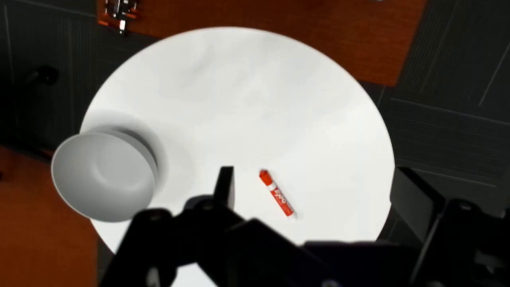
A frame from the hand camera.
Measure the round white table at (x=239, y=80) to the pen at (x=277, y=195), straight line. Answer in a sentence.

The straight-line distance between the round white table and the pen is 8.9 inches.

10 inches: is the silvery-grey bowl wider than that?

no

